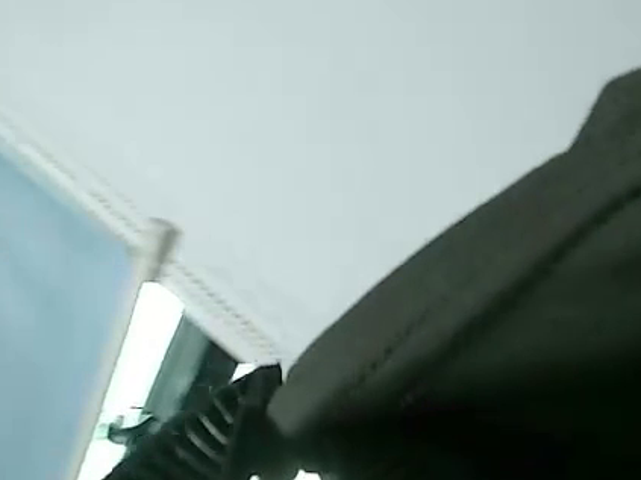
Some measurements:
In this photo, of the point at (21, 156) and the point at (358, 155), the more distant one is the point at (21, 156).
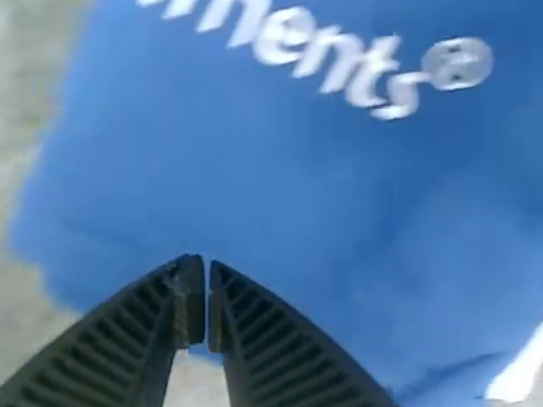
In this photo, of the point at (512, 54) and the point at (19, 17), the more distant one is the point at (19, 17).
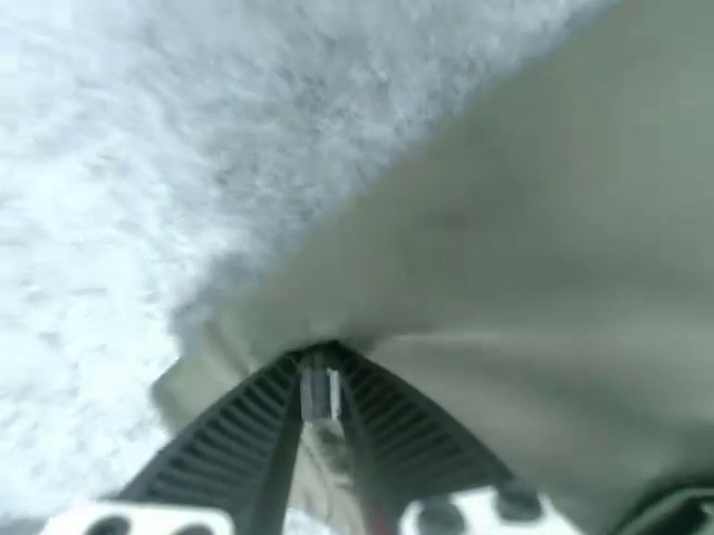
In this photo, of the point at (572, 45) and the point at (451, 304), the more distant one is the point at (451, 304).
